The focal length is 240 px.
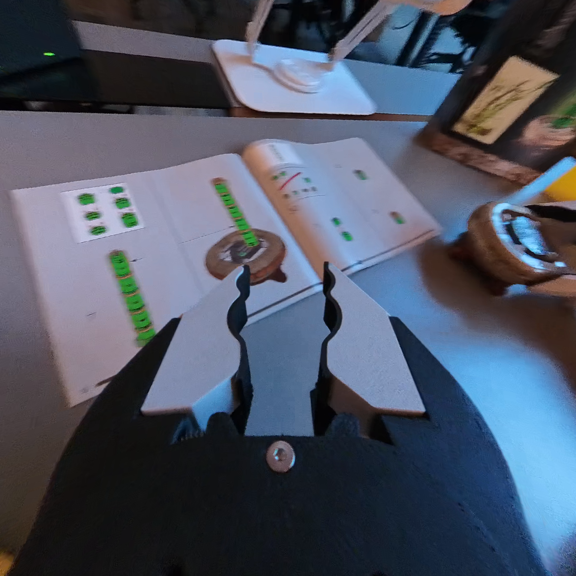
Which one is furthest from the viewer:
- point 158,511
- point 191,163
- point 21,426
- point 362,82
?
point 362,82

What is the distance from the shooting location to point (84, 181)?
0.209 metres

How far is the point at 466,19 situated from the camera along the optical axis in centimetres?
197.8

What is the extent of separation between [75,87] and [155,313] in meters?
0.272

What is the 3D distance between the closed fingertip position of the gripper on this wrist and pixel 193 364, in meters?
0.091

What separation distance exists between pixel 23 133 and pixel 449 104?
507mm

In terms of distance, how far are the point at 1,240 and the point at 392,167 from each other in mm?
410

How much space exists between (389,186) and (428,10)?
7.42 inches

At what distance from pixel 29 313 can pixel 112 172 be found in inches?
5.41

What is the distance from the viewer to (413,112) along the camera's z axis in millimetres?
426

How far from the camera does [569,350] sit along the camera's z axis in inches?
10.49

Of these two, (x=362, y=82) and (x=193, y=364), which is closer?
(x=193, y=364)

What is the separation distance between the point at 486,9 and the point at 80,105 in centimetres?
307.6

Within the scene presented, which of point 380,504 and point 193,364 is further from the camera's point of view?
point 193,364

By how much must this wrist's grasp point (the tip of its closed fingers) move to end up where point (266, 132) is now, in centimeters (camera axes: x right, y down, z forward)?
(-2.6, -17.9, 14.8)

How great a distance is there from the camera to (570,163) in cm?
49.2

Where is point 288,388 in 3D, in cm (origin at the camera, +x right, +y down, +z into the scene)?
(0.0, 7.4, 17.8)

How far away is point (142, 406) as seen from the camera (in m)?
0.064

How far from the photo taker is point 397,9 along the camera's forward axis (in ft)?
7.478

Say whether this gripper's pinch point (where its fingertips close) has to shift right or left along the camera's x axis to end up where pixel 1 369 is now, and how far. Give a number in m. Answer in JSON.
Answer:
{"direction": "left", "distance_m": 0.169}

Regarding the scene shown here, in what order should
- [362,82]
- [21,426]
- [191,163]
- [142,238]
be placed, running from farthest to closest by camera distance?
[362,82], [191,163], [142,238], [21,426]

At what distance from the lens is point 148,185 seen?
22.2 cm

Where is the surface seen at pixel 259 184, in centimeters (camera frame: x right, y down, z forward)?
(-3.0, -11.0, 25.7)

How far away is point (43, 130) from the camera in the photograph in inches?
8.67

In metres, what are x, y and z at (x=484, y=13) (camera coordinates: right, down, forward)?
(1.540, -2.146, 1.892)

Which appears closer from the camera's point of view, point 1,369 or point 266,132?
point 1,369

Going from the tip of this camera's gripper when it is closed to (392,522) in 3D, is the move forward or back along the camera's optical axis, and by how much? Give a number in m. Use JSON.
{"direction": "back", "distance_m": 0.111}
